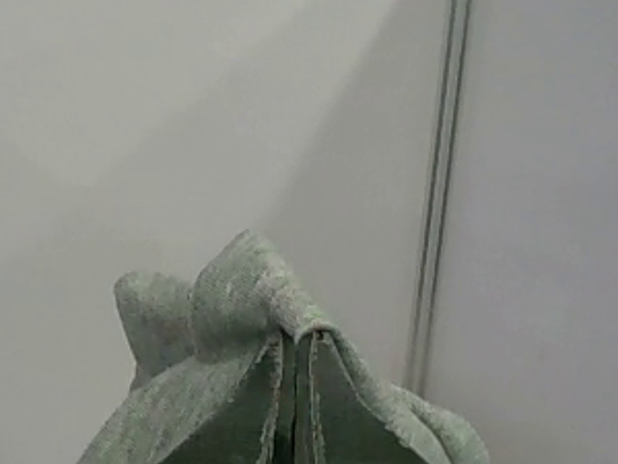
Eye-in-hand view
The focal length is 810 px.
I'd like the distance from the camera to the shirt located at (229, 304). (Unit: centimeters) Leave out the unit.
16.8
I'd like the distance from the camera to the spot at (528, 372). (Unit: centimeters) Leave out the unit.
115.2
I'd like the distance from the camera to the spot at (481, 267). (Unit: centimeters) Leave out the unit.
119.9
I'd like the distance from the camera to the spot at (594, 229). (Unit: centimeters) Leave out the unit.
104.7
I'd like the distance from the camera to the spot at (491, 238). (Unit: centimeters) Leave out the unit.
118.0
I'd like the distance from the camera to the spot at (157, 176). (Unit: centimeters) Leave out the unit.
94.1
